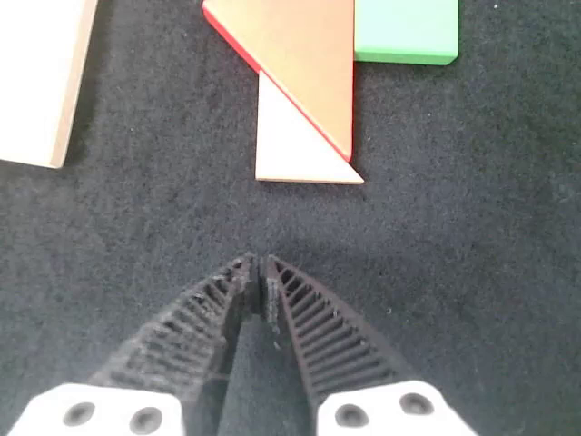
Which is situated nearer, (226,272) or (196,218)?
(226,272)

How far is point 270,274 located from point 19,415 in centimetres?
9.3

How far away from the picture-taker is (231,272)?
11.5 centimetres

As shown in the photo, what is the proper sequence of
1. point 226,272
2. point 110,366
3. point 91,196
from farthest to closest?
point 91,196
point 226,272
point 110,366

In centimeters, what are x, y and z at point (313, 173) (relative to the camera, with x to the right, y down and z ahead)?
(0.9, -1.2, 13.3)

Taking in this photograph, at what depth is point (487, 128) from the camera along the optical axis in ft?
0.464

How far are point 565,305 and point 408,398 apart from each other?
95mm

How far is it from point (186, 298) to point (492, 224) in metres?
0.103

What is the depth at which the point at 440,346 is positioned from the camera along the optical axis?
5.34 inches

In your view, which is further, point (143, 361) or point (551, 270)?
point (551, 270)

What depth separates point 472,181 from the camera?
14.0cm

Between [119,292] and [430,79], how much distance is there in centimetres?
12.6

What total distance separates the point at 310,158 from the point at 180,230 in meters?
0.049

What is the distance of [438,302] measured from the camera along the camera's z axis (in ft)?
0.452

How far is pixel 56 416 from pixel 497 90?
0.504ft

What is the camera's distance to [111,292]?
0.436ft

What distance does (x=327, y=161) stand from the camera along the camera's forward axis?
133mm

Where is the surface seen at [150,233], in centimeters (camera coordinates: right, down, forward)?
(-4.4, 0.7, 13.4)

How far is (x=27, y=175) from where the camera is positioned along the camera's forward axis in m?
0.134

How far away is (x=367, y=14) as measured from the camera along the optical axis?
5.30 inches

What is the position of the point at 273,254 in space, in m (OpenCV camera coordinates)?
(-0.004, 0.014, 0.136)

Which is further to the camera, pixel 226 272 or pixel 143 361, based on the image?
pixel 226 272

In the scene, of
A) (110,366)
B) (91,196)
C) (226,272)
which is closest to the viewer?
(110,366)
